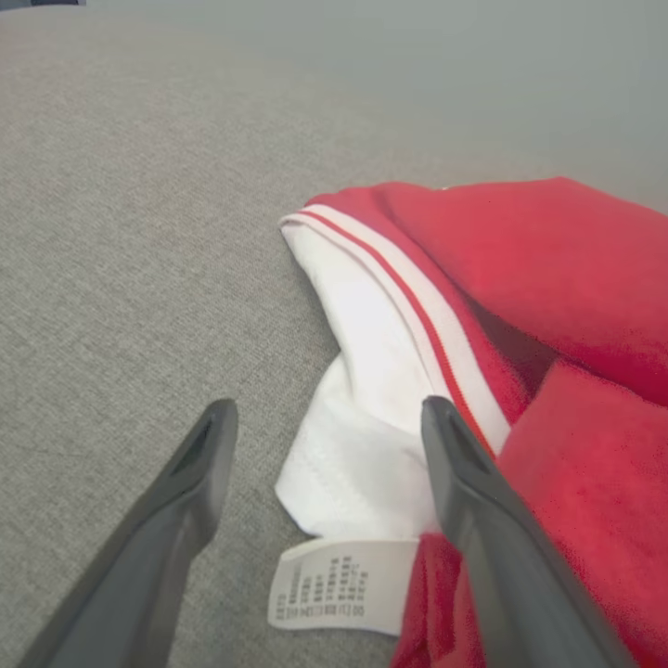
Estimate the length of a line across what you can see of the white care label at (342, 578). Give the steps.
Physical size ≈ 2.0 cm
Edge pixels: (340, 628), (344, 541)
Size in pixels = sqrt((344 - 340)^2 + (628 - 541)^2) = 87 px
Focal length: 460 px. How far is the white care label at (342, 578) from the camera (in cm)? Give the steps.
Distance from the camera = focal length * physical size / size in pixels = 460 * 2.0 / 87 = 10.6 cm
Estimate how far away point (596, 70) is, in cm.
45.7
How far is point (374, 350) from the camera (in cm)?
13.8
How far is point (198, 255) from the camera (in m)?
0.183
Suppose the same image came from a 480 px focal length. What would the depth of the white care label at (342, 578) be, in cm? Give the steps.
Distance from the camera = focal length * physical size / size in pixels = 480 * 2.0 / 87 = 11.0 cm
